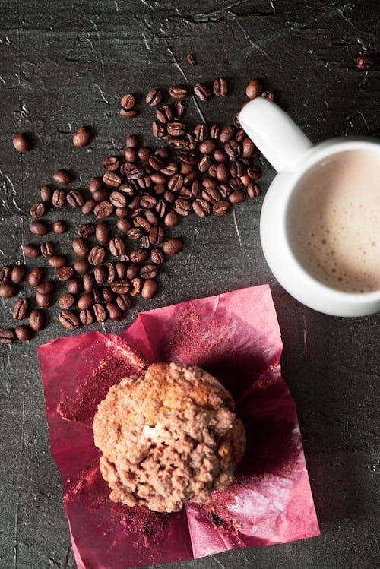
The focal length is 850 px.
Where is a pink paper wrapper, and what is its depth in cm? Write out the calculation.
Position in the image: (259, 406)
Edges: (163, 561), (202, 298)
Apparent size = √((202 − 163)² + (561 − 298)²) = 266 px
Real size ≈ 15.8 cm
Depth = focal length × real size ÷ apparent size = 850 × 15.8 ÷ 266 = 50.5 cm
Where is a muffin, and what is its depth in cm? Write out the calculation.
Position in the image: (167, 437)
Edges: (103, 475), (232, 399)
Apparent size = √((232 − 103)² + (475 − 399)²) = 150 px
Real size ≈ 8.2 cm
Depth = focal length × real size ÷ apparent size = 850 × 8.2 ÷ 150 = 46.5 cm
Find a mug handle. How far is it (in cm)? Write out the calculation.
Position in the image: (273, 133)
Edges: (247, 102), (297, 159)
Apparent size = √((297 − 247)² + (159 − 102)²) = 76 px
Real size ≈ 3.8 cm
Depth = focal length × real size ÷ apparent size = 850 × 3.8 ÷ 76 = 42.5 cm
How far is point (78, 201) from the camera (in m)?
0.521
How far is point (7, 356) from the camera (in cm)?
52.4
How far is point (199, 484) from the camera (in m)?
0.457
